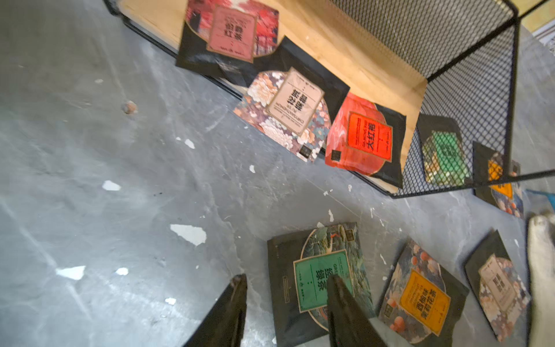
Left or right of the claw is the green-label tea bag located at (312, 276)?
right

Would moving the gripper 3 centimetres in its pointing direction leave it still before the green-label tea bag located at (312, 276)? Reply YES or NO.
YES

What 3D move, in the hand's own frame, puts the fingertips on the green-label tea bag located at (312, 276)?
2.4 centimetres to the right, then 6.1 centimetres down, then 5.2 centimetres forward

